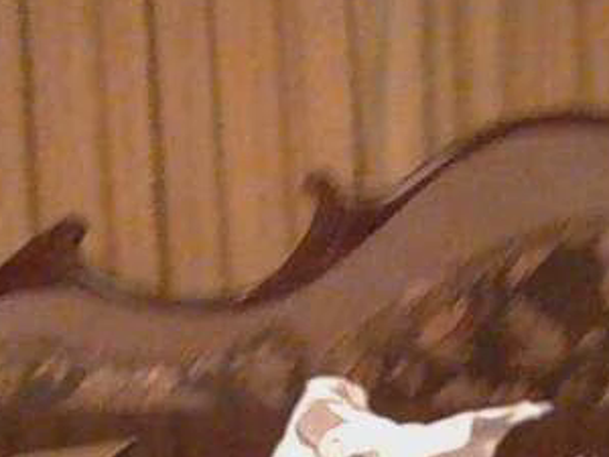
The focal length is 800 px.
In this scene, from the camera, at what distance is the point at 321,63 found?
2171 millimetres

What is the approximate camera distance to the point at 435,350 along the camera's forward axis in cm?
139.9

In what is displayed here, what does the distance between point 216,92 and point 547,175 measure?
99.1 cm

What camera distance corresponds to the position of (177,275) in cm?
228.0

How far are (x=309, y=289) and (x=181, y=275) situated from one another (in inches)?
26.74

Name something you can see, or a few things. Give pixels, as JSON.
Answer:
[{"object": "wrapper", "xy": [372, 431]}]

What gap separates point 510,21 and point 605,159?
0.669 meters

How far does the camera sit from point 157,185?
7.404 ft

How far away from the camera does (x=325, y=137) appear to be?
218.1 centimetres

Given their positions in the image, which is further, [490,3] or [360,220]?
[490,3]

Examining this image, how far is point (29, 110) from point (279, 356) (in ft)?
3.920

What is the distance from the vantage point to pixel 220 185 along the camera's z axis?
7.372ft

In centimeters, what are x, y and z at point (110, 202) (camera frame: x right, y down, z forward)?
(-55.0, -7.2, 227.3)

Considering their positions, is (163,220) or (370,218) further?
(163,220)

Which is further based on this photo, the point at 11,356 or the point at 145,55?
the point at 145,55

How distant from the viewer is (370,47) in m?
2.173

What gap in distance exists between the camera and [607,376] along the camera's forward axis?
4.357 feet

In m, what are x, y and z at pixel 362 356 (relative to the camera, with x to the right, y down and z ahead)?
(0.105, 0.232, 1.422)
